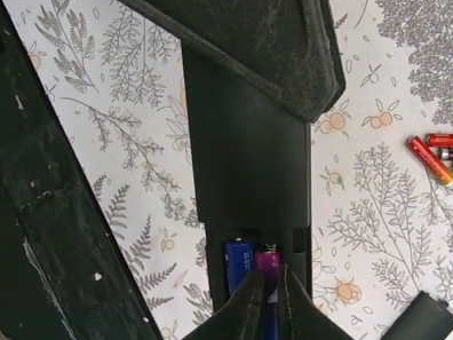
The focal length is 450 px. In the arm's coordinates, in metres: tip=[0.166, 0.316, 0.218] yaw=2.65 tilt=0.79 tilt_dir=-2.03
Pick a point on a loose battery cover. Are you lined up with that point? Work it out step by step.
Loose battery cover: at (420, 325)
Where the gripper would land, going straight down: (270, 279)
Offset right in the picture ~ 0.108 m
Offset up in the picture ~ -0.078 m
Picture right, in the arm's axes = (cos(yaw), sin(yaw)) = (cos(2.65), sin(2.65)) = (-0.882, 0.472)
Picture up, in the arm's axes = (-sin(yaw), cos(yaw)) = (-0.472, -0.882)
Move = offset right * picture right + offset up * picture up = 0.108 * (-0.882, 0.472) + (-0.078) * (-0.472, -0.882) = (-0.058, 0.120) m
Target = tip + move = (0.166, 0.316) + (-0.058, 0.120) = (0.108, 0.436) m
Length of the move = sqrt((-0.058)**2 + 0.120**2) = 0.133 m
Lined up (within 0.02 m)? 0.133 >= 0.02, so no
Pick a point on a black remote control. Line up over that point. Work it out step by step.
Black remote control: at (246, 148)
Where the gripper would land, going straight down: (270, 279)
Offset right in the picture ~ -0.007 m
Offset up in the picture ~ 0.043 m
Picture right, in the arm's axes = (cos(yaw), sin(yaw)) = (cos(2.65), sin(2.65)) = (-0.882, 0.472)
Picture up, in the arm's axes = (-sin(yaw), cos(yaw)) = (-0.472, -0.882)
Move = offset right * picture right + offset up * picture up = -0.007 * (-0.882, 0.472) + 0.043 * (-0.472, -0.882) = (-0.014, -0.041) m
Target = tip + move = (0.166, 0.316) + (-0.014, -0.041) = (0.152, 0.275) m
Length of the move = sqrt((-0.014)**2 + (-0.041)**2) = 0.043 m
Lined up already (within 0.02 m)? 0.043 >= 0.02, so no
